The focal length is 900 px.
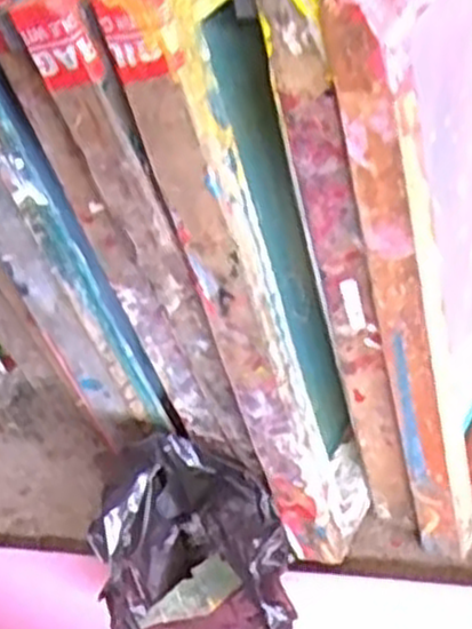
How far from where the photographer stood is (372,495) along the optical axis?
738 millimetres

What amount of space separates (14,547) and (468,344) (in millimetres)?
414

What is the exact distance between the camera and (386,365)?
0.642m

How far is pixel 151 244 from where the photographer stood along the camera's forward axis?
0.585m

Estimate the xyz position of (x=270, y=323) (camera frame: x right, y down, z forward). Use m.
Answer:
(0.022, 0.006, 0.592)

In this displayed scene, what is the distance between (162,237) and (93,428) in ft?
0.897

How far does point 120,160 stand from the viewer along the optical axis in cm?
54.5

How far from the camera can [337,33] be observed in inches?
19.78

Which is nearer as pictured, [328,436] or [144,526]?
[144,526]

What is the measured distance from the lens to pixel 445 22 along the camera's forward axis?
0.645 m

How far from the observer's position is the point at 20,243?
0.593 metres

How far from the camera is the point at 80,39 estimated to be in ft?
1.638

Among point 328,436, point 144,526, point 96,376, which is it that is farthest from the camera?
point 328,436

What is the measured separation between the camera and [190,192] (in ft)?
1.753

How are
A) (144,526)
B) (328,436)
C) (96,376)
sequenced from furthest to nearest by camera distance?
1. (328,436)
2. (96,376)
3. (144,526)

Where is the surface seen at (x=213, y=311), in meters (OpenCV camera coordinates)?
(-0.015, -0.001, 0.596)

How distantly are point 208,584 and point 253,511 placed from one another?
0.267 feet

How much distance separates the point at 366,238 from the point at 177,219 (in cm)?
12.0

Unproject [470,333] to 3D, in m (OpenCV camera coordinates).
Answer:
(0.200, 0.017, 0.777)

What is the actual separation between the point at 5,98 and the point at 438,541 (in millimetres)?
467

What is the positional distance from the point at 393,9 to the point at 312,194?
0.423 feet

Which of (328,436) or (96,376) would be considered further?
(328,436)
